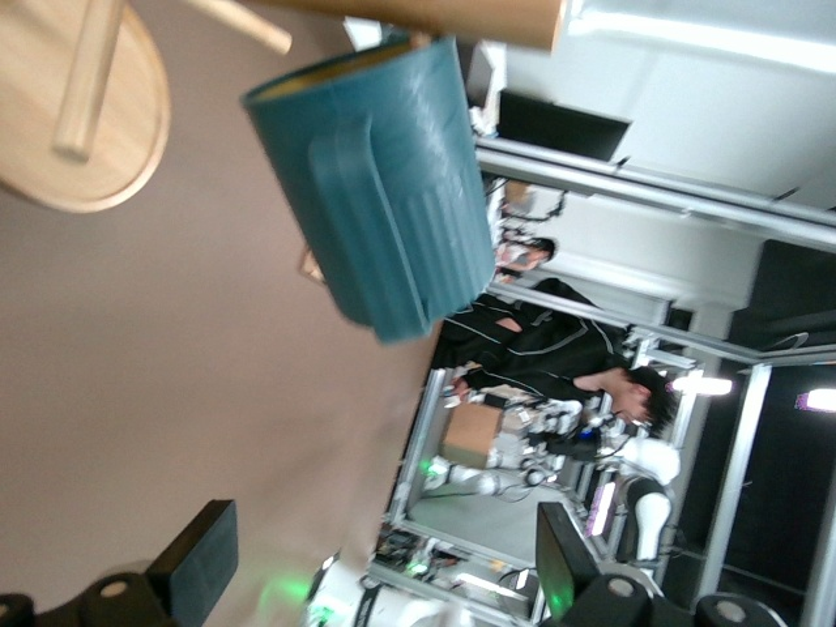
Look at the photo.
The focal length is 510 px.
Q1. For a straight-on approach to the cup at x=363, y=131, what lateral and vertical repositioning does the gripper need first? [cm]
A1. It needs 0.7 cm left and 11.9 cm up.

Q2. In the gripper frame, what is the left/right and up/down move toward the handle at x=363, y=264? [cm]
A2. Just 1.0 cm left and 8.0 cm up.

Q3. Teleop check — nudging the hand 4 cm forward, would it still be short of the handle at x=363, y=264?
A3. no

